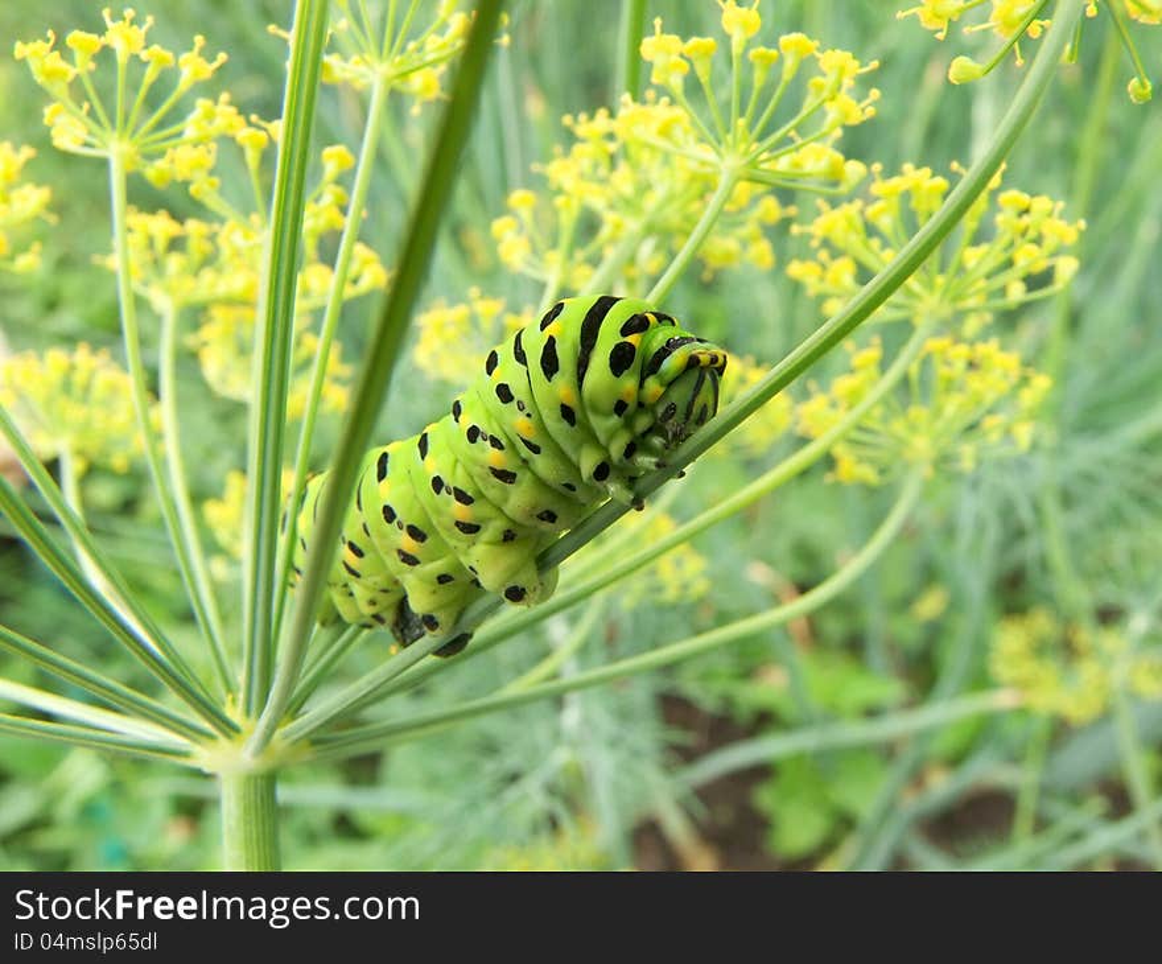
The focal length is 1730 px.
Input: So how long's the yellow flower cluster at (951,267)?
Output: approximately 2.2 centimetres
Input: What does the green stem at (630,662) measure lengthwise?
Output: approximately 5.0 centimetres
